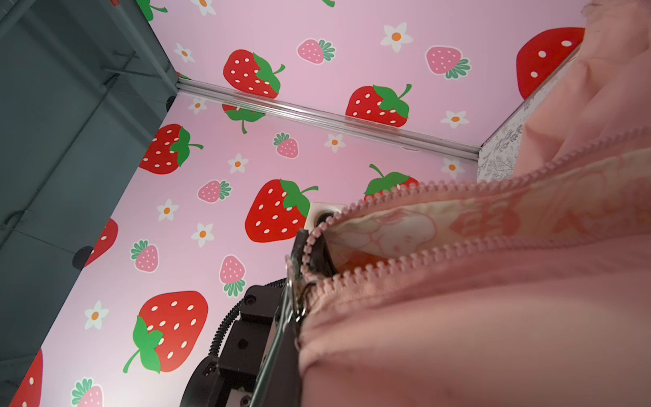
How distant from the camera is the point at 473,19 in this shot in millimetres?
482

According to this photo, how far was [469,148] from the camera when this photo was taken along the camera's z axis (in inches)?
30.17

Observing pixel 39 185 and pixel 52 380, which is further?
pixel 39 185

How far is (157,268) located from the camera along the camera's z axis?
0.683m

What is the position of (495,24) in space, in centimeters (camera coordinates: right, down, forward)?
(29.7, -29.5, 48.0)

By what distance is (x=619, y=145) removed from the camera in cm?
10.6

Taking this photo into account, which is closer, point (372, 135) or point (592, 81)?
point (592, 81)

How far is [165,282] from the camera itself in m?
0.672

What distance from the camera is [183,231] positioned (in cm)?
71.5

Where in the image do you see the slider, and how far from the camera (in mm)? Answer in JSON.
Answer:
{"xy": [299, 307], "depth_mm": 93}

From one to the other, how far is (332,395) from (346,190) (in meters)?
0.698

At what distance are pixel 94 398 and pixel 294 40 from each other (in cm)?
89.8

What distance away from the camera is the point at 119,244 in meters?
0.702

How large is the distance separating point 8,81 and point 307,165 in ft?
8.943

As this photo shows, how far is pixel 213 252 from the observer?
69.8cm

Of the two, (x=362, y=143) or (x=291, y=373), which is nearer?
(x=291, y=373)

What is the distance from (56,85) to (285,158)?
2781 mm

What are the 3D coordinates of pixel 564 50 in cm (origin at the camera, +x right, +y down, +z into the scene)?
(41.3, -25.2, 48.9)
